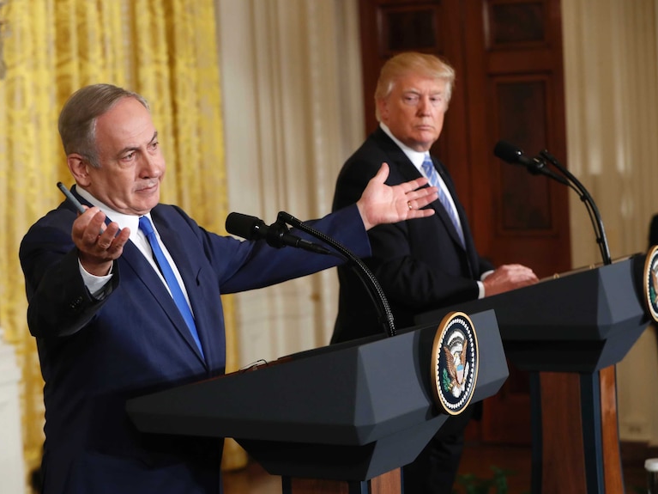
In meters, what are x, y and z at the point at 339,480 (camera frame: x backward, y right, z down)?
(-4.09, 0.02, 0.45)

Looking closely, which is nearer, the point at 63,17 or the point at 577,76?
the point at 63,17

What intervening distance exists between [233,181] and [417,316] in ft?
23.8

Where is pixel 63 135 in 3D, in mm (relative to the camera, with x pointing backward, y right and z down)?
(-4623, -575, -241)

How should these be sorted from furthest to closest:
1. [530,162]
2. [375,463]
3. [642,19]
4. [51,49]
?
[642,19]
[51,49]
[530,162]
[375,463]

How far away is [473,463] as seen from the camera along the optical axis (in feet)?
42.1

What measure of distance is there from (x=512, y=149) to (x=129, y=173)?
2172 mm

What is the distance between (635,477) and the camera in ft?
38.8

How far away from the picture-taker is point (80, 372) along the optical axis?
4.41 m

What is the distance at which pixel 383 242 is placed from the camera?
23.5ft

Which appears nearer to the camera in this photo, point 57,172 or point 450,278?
point 450,278

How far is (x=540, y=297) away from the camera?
5881mm

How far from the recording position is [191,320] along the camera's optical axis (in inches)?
186

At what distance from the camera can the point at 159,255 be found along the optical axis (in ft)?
15.4

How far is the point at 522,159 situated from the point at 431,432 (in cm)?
220

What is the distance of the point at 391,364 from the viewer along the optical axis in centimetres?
389

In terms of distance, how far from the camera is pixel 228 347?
12.6 meters

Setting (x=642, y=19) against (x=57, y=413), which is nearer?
(x=57, y=413)

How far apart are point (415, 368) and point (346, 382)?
0.29 meters

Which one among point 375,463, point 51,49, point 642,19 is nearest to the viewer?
point 375,463

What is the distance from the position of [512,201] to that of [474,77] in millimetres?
808

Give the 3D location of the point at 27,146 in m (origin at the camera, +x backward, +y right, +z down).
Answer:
(-9.46, -1.34, -0.44)

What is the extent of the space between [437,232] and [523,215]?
5.89m
